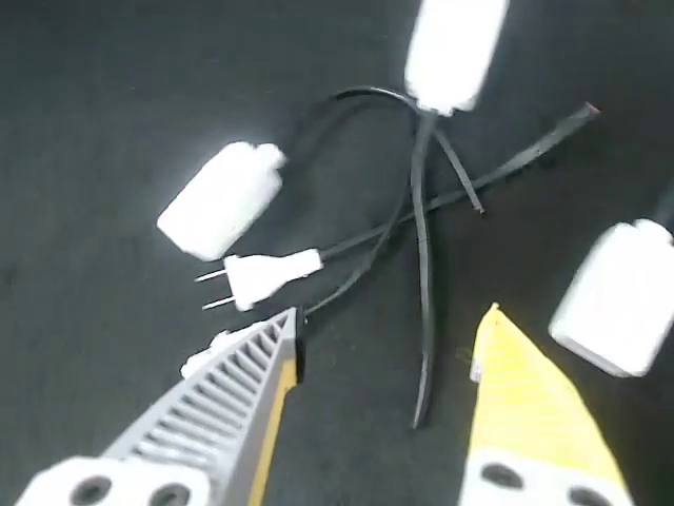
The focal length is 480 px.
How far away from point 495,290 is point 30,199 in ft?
0.743

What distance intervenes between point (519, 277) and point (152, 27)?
0.219 metres

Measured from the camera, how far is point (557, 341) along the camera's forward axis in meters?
0.188

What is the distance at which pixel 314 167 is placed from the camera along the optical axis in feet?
0.728

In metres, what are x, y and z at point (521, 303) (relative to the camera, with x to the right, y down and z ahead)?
(0.080, 0.023, 0.196)

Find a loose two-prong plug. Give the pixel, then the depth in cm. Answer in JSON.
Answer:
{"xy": [262, 280], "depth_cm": 20.4}

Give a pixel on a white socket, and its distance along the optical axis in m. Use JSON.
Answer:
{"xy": [220, 198], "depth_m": 0.197}

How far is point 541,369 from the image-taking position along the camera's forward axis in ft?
0.332

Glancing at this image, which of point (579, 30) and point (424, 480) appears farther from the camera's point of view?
point (579, 30)

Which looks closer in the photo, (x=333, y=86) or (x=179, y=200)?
(x=179, y=200)

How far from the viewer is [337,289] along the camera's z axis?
0.208 m

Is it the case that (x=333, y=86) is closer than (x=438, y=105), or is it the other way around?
(x=438, y=105)

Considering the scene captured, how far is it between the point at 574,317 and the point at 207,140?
0.581 ft

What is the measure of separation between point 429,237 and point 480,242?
0.022 metres

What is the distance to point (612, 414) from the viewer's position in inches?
7.20

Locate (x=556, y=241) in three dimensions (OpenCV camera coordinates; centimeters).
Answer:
(9.6, -0.2, 19.9)

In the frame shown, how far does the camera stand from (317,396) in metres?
0.200

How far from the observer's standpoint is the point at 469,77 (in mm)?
201

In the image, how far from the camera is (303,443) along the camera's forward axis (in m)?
0.197
